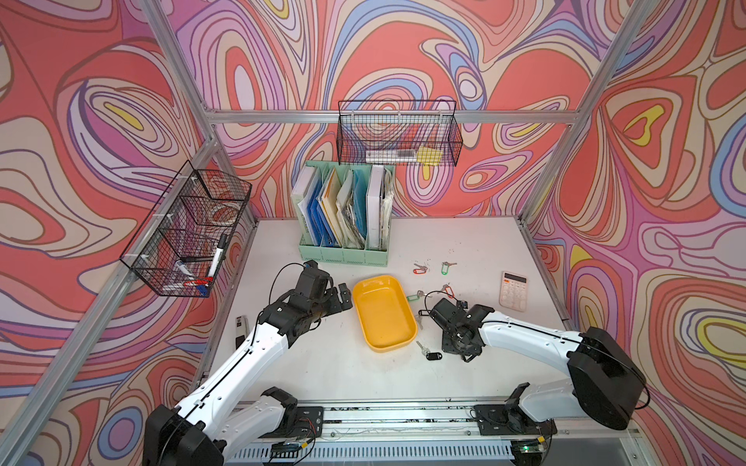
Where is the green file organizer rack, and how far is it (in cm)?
(308, 251), 104.7 cm
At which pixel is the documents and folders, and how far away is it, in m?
(338, 208), 0.946 m
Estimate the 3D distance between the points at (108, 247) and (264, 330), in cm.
39.3
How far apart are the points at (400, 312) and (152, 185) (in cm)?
77.7
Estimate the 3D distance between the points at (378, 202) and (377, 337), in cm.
43.3
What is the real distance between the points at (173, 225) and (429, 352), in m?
0.796
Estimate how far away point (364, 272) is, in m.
1.066
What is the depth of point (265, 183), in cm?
112.8
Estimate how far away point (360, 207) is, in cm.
99.0
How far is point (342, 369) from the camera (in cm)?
84.8
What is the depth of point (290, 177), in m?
1.110
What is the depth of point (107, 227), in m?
0.593
